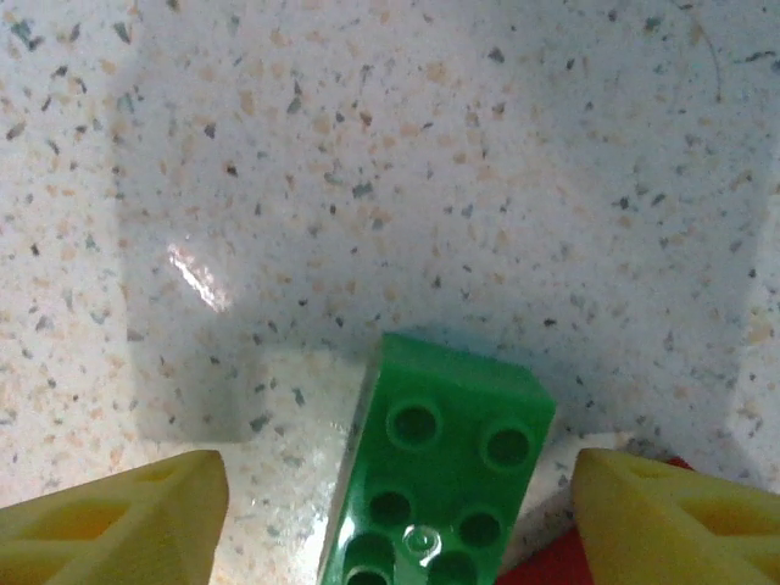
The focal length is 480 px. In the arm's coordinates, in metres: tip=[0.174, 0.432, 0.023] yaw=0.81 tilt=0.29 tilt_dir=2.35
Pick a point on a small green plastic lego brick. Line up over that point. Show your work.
Small green plastic lego brick: at (439, 488)
Going straight down, the gripper lands at: (398, 474)
Error right in the picture ≈ 0.006 m
Error up in the picture ≈ 0.002 m
Picture right, in the arm's axes = (cos(yaw), sin(yaw)) = (cos(0.81), sin(0.81)) = (0.689, 0.724)
Picture up, in the arm's axes = (-sin(yaw), cos(yaw)) = (-0.724, 0.689)
Move = error right × picture right + error up × picture up = 0.006 × (0.689, 0.724) + 0.002 × (-0.724, 0.689) = (0.003, 0.006) m
Goal = tip + move = (0.174, 0.432) + (0.003, 0.006) = (0.177, 0.438) m
Distance to move = √(0.003² + 0.006²) = 0.007 m
Lined up already (within 0.02 m)? 0.007 < 0.02, so yes
